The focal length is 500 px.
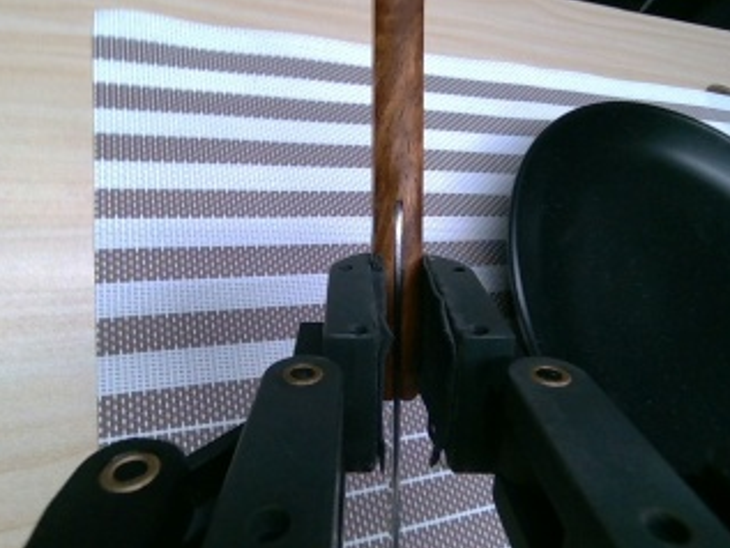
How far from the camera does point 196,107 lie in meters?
0.187

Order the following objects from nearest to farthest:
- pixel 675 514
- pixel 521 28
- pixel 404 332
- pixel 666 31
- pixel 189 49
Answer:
pixel 675 514
pixel 404 332
pixel 189 49
pixel 521 28
pixel 666 31

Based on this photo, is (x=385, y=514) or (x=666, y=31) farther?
(x=666, y=31)

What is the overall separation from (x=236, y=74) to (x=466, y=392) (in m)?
0.171

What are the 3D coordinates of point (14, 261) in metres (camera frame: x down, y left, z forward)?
(-0.004, 0.102, 0.143)

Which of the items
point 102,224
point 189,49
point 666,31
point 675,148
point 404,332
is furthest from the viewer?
point 666,31

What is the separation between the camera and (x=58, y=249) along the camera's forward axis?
5.85 inches

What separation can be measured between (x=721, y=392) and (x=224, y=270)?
202 millimetres

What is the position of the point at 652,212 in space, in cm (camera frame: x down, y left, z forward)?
(-2.8, -13.3, 23.3)

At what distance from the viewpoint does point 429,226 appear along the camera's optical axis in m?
0.199

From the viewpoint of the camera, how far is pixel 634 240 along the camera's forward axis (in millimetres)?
222

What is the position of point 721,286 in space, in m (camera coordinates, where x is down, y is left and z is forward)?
(0.006, -0.163, 0.230)

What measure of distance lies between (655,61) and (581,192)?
6.63 inches

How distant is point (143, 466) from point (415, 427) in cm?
11.3

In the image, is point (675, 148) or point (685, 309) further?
point (675, 148)

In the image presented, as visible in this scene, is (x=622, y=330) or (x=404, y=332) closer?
(x=404, y=332)

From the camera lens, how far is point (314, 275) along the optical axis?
0.567 ft

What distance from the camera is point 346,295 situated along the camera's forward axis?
0.089m

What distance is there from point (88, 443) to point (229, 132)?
0.116m

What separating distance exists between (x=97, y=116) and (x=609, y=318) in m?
0.206

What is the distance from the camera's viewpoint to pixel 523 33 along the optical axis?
0.930 feet

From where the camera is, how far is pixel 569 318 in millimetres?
191

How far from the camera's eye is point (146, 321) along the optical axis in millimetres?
148
